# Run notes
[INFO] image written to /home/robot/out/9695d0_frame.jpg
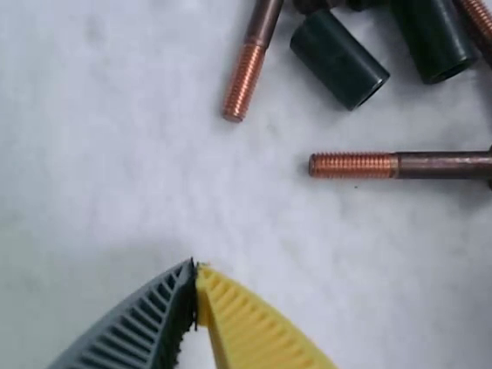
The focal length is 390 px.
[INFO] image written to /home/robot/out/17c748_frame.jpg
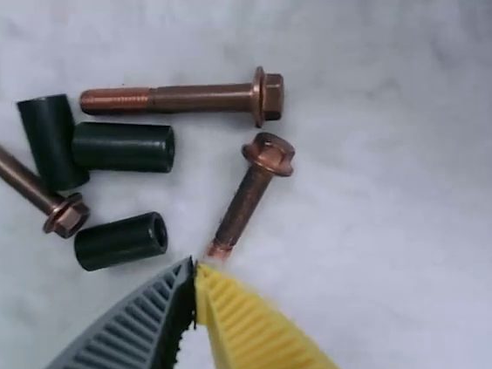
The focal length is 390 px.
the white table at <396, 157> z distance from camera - 14.9 centimetres
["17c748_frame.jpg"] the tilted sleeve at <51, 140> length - 3.3 centimetres
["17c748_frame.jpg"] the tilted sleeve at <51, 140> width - 1.5 centimetres
